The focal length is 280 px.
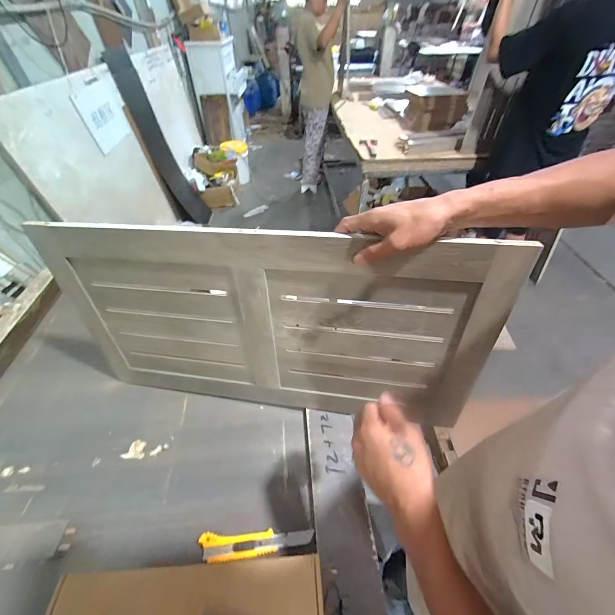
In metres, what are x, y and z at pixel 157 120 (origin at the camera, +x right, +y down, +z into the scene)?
(-1.187, -1.479, 2.243)

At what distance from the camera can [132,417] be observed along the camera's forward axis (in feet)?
2.049

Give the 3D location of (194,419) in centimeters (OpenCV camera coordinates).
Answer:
(-24.8, 24.4, 61.8)

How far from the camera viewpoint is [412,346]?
472 mm

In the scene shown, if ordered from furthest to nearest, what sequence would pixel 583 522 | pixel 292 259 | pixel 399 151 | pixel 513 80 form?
pixel 399 151, pixel 513 80, pixel 292 259, pixel 583 522

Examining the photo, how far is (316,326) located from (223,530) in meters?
0.380

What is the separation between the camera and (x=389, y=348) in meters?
0.482

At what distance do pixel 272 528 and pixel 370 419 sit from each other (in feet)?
1.037

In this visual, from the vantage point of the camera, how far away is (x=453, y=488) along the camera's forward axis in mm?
409

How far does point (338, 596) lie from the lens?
1.373 ft

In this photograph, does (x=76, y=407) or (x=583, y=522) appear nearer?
(x=583, y=522)

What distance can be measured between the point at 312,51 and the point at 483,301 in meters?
2.624

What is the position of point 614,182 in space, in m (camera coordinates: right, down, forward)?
(0.333, -0.135, 0.307)

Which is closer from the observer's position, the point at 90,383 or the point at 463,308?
the point at 463,308

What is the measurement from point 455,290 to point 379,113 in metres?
2.344

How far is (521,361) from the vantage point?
1684 mm

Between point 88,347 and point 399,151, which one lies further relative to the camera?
point 399,151

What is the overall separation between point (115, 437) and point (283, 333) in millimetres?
441

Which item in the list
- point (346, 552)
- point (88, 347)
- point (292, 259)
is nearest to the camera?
point (292, 259)

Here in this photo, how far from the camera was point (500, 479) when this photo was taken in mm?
274

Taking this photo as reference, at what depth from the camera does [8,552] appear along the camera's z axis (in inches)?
18.34

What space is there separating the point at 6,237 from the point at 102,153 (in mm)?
721

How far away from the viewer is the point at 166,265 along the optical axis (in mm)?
455
